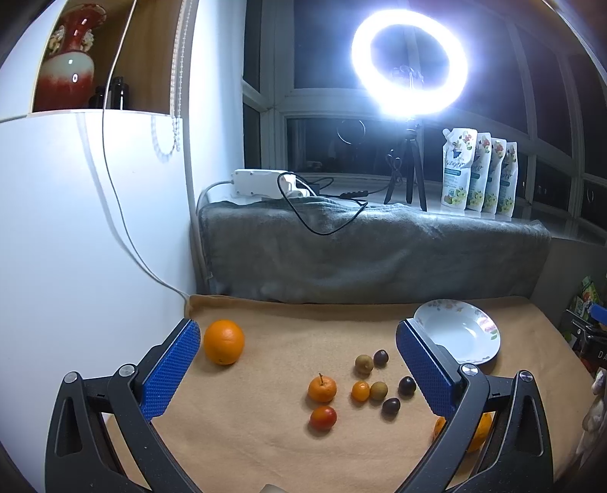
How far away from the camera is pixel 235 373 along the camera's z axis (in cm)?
29.8

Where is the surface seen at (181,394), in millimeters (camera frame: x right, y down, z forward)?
(-170, 207, 247)

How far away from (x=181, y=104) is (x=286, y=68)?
808 mm

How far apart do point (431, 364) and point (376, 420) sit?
0.773ft

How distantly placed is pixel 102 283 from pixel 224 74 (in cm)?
55.3

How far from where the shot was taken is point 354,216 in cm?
39.0

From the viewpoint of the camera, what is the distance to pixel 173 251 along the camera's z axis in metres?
0.374

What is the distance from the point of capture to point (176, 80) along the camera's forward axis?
31.3cm

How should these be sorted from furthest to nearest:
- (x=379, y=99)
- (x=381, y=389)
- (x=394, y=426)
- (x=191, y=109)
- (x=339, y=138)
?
(x=339, y=138) > (x=379, y=99) > (x=191, y=109) > (x=381, y=389) > (x=394, y=426)

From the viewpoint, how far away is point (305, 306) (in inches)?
17.20

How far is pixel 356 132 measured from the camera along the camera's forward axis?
1.027m

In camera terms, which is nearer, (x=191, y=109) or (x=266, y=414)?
(x=266, y=414)

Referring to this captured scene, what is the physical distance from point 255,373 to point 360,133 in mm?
1090

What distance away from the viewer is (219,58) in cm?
41.0

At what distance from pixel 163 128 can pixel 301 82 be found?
87.4 centimetres

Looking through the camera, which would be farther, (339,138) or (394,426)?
(339,138)

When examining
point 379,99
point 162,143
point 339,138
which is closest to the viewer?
point 162,143

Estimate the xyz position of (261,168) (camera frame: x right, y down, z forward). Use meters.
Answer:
(-0.197, -0.368, 1.057)

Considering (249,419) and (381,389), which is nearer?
(249,419)

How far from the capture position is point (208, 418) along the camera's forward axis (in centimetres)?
22.0

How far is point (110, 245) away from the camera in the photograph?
0.223 meters

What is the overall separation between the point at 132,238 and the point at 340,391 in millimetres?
361

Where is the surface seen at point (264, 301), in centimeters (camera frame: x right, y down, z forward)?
(-7.7, 10.7, 44.5)
